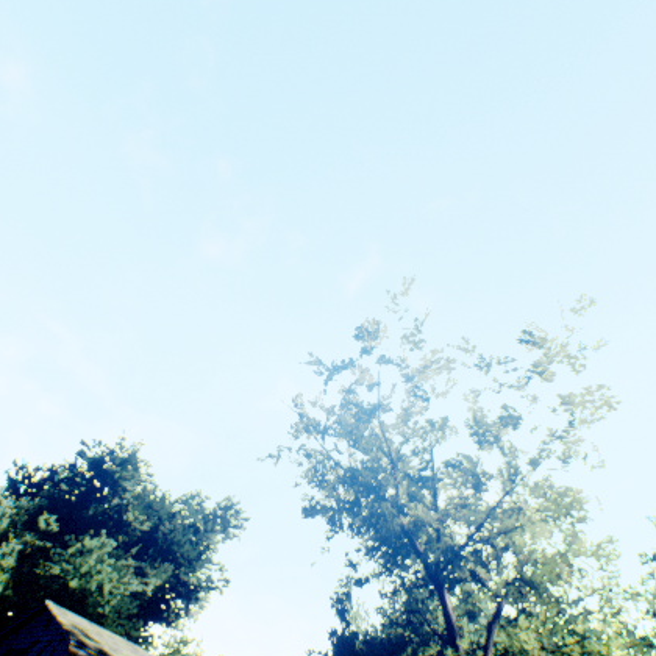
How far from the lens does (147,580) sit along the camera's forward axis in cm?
3819

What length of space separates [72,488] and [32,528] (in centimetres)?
991

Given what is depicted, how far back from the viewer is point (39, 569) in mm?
38674

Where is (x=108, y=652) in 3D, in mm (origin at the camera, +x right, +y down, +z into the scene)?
(-10293, 15417, 22069)

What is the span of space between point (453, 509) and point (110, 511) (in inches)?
1454

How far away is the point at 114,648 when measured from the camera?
2355 centimetres

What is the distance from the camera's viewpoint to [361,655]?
61.7 metres

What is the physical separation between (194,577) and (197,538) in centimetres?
349

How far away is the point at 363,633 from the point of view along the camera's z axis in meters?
68.0

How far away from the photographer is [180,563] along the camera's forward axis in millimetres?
47167

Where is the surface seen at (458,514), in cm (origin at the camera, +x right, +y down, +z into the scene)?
(500, 733, 1837)

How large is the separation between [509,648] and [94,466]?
41473mm

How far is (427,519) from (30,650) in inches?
862

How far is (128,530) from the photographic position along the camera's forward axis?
42633 millimetres

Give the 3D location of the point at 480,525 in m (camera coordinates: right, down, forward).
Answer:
(5.82, 7.72, 18.26)

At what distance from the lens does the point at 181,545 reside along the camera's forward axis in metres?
43.3

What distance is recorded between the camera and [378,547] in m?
21.9
